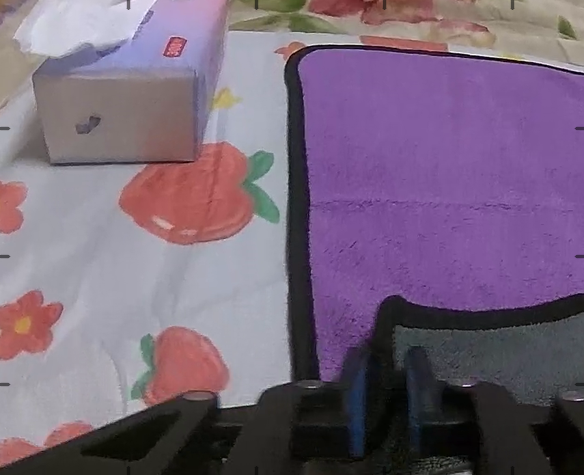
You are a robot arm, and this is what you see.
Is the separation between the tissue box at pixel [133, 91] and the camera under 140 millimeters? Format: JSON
{"result": false}

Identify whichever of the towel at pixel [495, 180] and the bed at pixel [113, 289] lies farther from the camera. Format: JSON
{"result": "towel"}

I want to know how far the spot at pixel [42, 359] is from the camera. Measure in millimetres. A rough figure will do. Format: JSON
{"result_mm": 177}

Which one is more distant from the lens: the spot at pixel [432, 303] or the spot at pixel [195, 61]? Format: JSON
{"result": "spot at pixel [195, 61]"}

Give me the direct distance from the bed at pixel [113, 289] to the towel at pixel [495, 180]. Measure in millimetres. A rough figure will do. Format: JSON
{"result_mm": 204}

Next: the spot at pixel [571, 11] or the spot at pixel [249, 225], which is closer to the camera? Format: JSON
{"result": "spot at pixel [249, 225]"}

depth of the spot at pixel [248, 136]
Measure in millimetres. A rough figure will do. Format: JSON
{"result_mm": 288}

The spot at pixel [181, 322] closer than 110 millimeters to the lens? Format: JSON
{"result": false}

